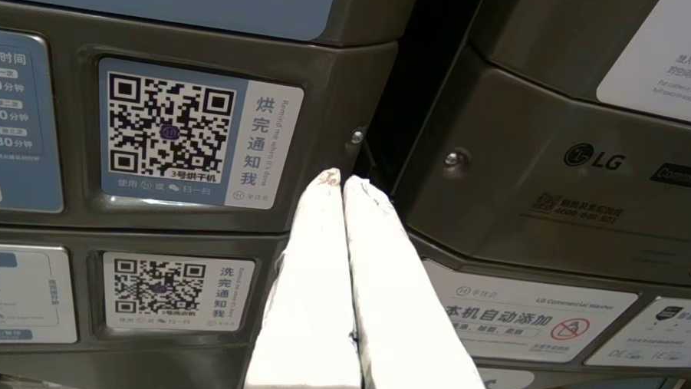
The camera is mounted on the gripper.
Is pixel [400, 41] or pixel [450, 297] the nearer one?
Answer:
The closer one is pixel [400, 41].
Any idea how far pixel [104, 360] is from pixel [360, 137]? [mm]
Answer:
approx 271 mm
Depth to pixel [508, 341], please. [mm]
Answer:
The depth is 451 mm.
